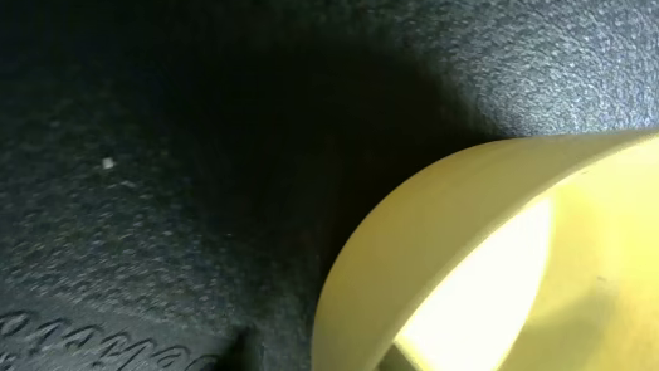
- how far apart the round black tray at (101, 123) and pixel (113, 188)
(Unit: inches)
= 0.6
- how far apart pixel (555, 214) and pixel (452, 220)
(Unit: inches)
= 2.3
- how far apart pixel (443, 352) and pixel (59, 113)
(Unit: inches)
= 4.5
- how far apart pixel (213, 99) and pixel (320, 220)
(Unit: inches)
= 1.5
- Does the round black tray at (101, 123) fall at a range of less than 4 inches from the camera?
= yes
- What's the distance to pixel (452, 220) from the camera position (inches)?
= 2.8
- Identify the one closer to the camera: pixel (443, 352) or pixel (59, 113).
= pixel (59, 113)
- I need to know: is pixel (555, 214) nearer the camera than pixel (213, 99) is?
= no
